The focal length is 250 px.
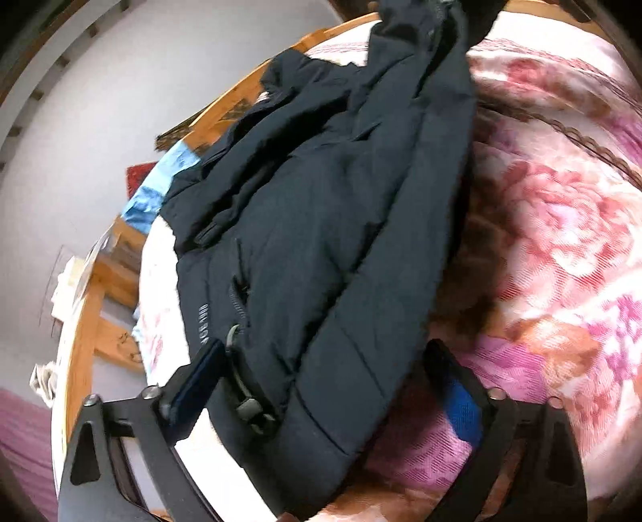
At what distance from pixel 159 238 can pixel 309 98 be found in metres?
0.37

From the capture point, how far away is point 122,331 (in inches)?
17.30

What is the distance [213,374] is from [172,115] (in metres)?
2.40

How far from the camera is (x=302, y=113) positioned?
11.73 inches

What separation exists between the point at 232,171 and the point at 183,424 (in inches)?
12.79

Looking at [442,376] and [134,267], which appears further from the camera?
[134,267]

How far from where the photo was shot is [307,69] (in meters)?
0.40

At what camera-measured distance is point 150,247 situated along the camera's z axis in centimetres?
40.1

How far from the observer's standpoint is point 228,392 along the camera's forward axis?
0.10 metres

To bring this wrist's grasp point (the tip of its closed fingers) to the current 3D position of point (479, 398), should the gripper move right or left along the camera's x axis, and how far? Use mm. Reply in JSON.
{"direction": "right", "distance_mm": 53}

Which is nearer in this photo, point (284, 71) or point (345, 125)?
point (345, 125)

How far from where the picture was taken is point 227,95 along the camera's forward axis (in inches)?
22.42

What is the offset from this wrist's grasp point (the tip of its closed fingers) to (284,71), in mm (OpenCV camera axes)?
(-85, -475, 285)

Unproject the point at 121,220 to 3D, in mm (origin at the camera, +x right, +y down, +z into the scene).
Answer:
(-912, -213, 815)

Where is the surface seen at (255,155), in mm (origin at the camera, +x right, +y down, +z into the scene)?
(-93, -155, 306)

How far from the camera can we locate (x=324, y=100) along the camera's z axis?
298mm

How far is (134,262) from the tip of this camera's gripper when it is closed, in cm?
100.8

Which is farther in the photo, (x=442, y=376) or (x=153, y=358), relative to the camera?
(x=153, y=358)

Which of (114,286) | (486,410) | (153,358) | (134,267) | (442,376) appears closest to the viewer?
(486,410)

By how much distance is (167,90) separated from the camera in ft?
4.64

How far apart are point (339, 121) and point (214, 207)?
0.696 feet

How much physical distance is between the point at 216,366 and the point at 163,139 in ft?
7.72

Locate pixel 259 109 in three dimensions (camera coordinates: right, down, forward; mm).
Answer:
(-115, -286, 364)

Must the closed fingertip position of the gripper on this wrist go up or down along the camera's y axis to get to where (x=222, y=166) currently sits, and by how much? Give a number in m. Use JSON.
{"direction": "up", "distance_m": 0.188}

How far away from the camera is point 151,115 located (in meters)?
1.43

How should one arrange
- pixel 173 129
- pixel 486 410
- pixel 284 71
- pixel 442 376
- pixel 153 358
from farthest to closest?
pixel 173 129 → pixel 284 71 → pixel 153 358 → pixel 442 376 → pixel 486 410

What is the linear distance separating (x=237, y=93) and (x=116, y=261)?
704 millimetres
